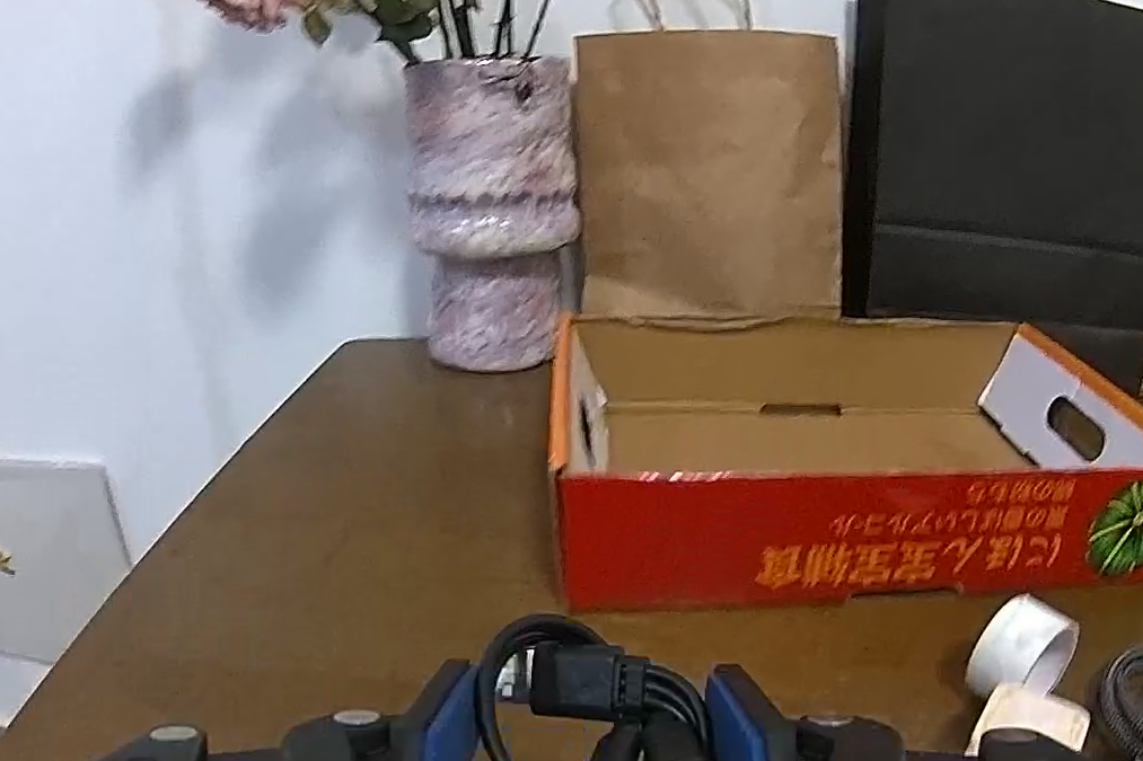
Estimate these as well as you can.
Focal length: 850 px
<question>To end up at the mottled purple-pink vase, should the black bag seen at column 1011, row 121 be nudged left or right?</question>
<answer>Left.</answer>
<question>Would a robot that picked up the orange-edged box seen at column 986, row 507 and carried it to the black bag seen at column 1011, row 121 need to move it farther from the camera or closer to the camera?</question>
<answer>Farther.</answer>
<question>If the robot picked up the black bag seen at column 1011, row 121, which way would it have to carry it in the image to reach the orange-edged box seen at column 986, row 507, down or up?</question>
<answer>Down.</answer>
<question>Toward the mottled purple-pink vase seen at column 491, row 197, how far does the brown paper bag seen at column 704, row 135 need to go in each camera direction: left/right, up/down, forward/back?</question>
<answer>Left by 0.153 m, then down by 0.061 m, then back by 0.030 m.</answer>
